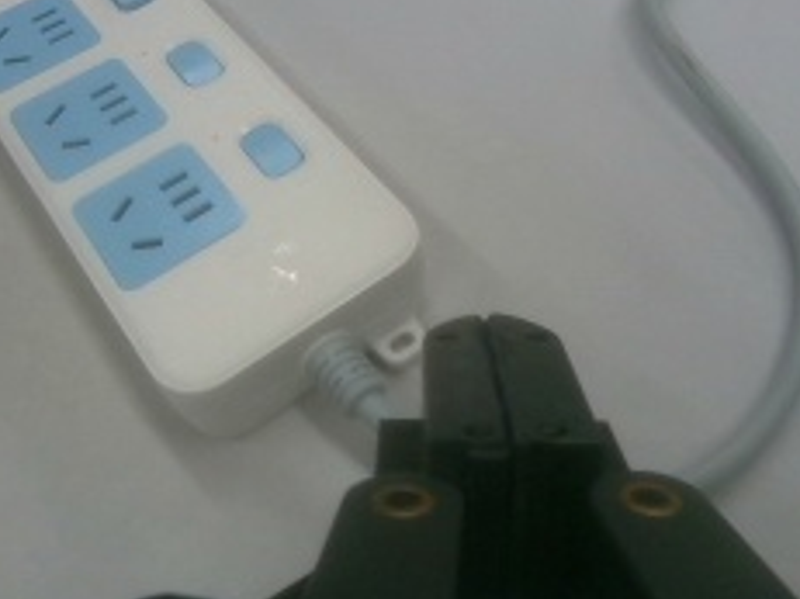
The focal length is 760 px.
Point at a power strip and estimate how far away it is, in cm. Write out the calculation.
Position in the image: (244, 237)
Edge pixels: (73, 253), (303, 105)
Span in pixels = √((303 - 73)² + (253 - 105)²) = 274 px
True span ≈ 7.0 cm
Distance = focal length × true span / span in pixels = 760 × 7.0 / 274 = 19.4 cm
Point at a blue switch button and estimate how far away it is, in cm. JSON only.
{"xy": [268, 143], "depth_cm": 19.5}
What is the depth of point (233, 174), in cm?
19.0
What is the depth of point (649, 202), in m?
0.216
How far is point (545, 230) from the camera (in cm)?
21.3
